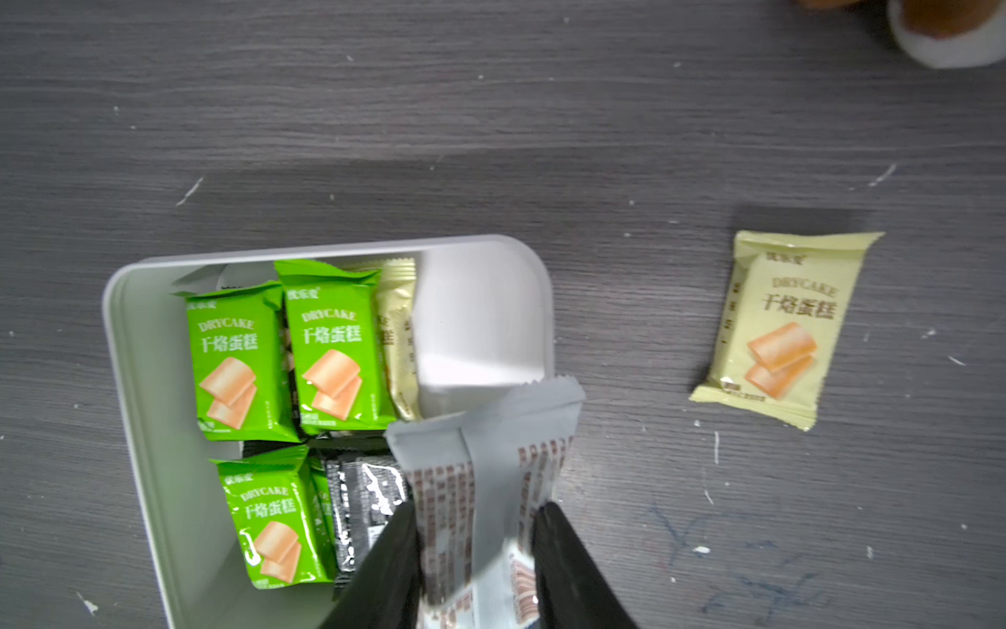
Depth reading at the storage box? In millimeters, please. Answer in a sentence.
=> The camera is separated from the storage box by 184 mm.
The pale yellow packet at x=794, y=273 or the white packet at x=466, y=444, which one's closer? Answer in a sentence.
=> Of the white packet at x=466, y=444 and the pale yellow packet at x=794, y=273, the lower depth value goes to the white packet.
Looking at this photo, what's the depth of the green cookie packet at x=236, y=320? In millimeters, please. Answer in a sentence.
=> The distance between the lens and the green cookie packet at x=236, y=320 is 165 mm.
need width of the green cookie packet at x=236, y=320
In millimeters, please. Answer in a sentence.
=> The green cookie packet at x=236, y=320 measures 43 mm across.
